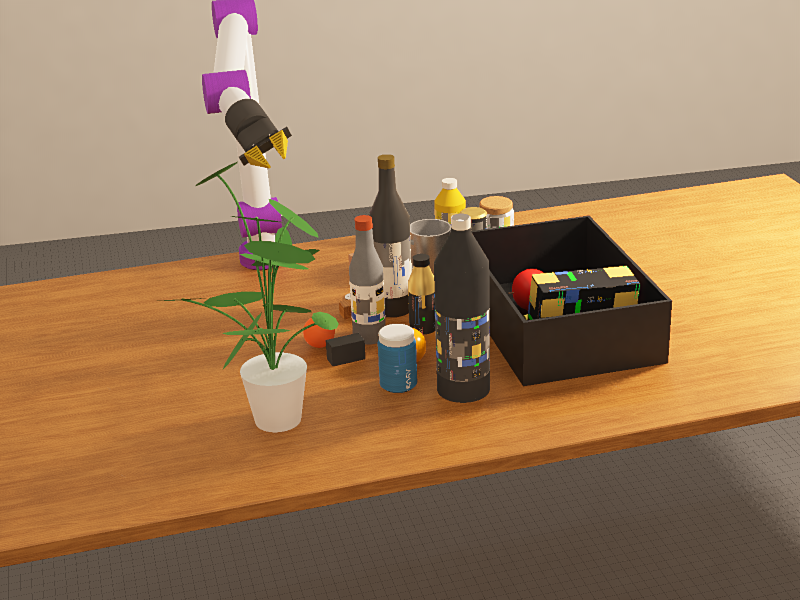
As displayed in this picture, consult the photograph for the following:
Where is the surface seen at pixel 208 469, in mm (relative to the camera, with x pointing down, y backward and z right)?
(258, -1981, -292)

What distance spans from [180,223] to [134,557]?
6.368 ft

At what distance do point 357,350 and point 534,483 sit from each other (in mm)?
1117

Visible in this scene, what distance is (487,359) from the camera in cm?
211.7

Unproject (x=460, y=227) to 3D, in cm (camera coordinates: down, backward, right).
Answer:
(-11.3, -201.7, 9.4)

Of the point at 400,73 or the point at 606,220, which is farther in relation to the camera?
the point at 400,73

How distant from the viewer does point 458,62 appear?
4.668 metres

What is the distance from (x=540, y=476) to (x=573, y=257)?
901 millimetres

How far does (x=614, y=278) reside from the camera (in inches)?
87.47

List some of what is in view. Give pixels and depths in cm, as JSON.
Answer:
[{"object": "bottle", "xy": [366, 284], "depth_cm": 226.2}]

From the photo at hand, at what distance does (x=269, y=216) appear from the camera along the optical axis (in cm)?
257.2

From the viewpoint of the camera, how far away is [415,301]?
2.284m

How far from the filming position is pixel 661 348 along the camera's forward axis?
2.200m

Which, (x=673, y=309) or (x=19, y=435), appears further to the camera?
(x=673, y=309)

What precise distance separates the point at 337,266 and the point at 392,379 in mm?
520

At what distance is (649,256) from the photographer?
8.532ft

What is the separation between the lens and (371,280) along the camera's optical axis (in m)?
2.260

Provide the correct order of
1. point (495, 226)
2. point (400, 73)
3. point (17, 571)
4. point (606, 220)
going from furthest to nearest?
point (400, 73) > point (17, 571) > point (606, 220) > point (495, 226)
